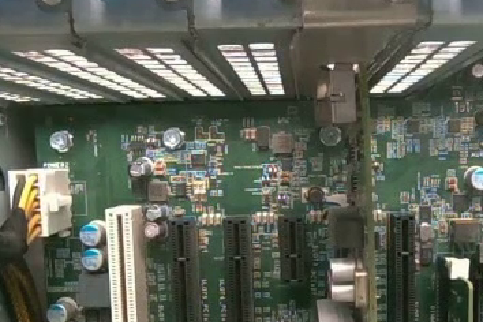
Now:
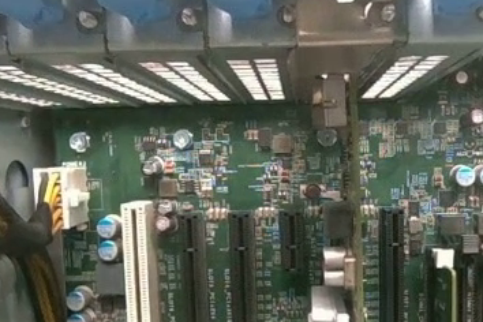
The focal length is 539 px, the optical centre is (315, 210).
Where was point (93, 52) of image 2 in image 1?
[57, 34]
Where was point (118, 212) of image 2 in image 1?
[102, 217]
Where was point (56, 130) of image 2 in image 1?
[37, 128]
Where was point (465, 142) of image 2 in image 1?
[481, 142]
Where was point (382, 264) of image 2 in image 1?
[391, 273]
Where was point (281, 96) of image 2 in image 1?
[281, 90]
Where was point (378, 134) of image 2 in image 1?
[386, 133]
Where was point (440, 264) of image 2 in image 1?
[454, 274]
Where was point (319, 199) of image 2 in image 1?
[323, 204]
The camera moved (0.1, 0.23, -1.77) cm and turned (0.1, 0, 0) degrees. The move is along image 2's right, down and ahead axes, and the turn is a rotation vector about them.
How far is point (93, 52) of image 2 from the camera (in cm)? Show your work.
In image 1: (57, 34)
Lens distortion: small
Corrected for the turn = (57, 34) rotated by (-0.1, 0, 0) degrees = (57, 35)
Parallax in x = 57 − 93 = -36 px
Pixels from centre = 57 − 315 = -258 px
Depth = (focal length × move right − pixels from centre × move ahead) ÷ parallax = (539 × 0.1 − (-258) × (-1.77)) ÷ (-36) = (53.9 − 456.66) ÷ (-36) = -402.76 ÷ (-36) = 11.2 cm
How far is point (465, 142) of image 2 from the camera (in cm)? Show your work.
In image 1: (481, 142)
Lens distortion: small
Corrected for the turn = (481, 142) rotated by (-0.1, 0, 0) degrees = (481, 143)
Parallax in x = 481 − 465 = 16 px
Pixels from centre = 481 − 315 = 166 px
Depth = (focal length × move right − pixels from centre × move ahead) ÷ parallax = (539 × 0.1 − 166 × (-1.77)) ÷ 16 = (53.9 − (-293.82)) ÷ 16 = 347.72 ÷ 16 = 21.7 cm
